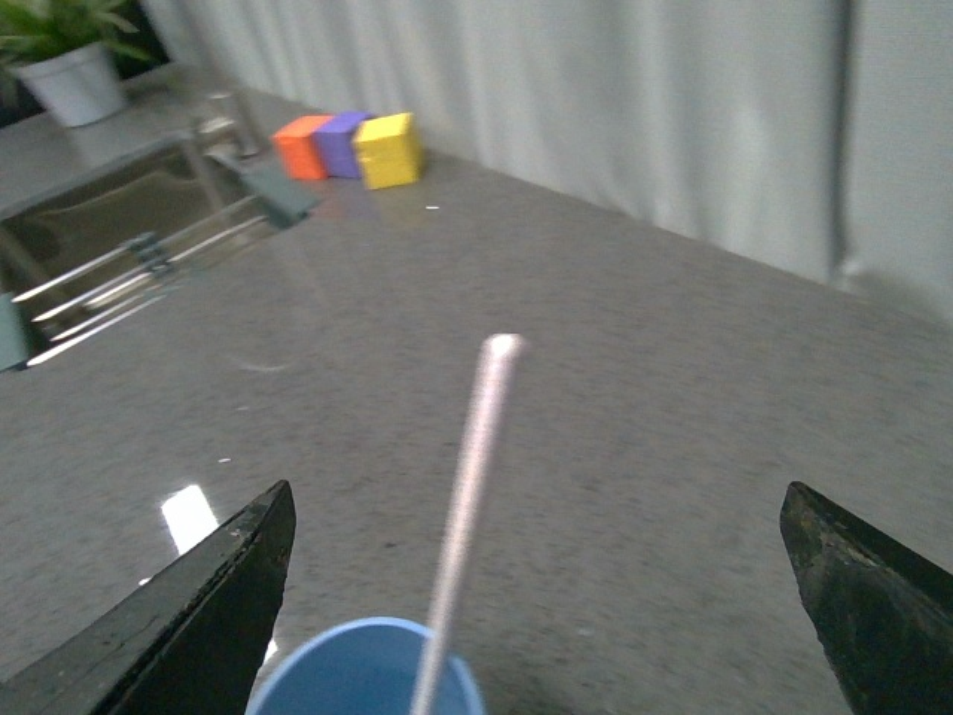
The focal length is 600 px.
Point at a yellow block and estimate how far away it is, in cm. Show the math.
Position in the image: (389, 152)
Edge pixels: (381, 117), (395, 185)
Apparent span = √((395 − 381)² + (185 − 117)²) = 69 px
Actual span ≈ 8.2 cm
Distance from the camera = focal length × actual span / apparent span = 600 × 8.2 / 69 = 71.3 cm
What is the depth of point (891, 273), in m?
0.388
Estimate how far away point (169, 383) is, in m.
0.517
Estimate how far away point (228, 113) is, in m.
0.860
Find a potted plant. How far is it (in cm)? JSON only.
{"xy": [57, 43], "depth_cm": 118.5}
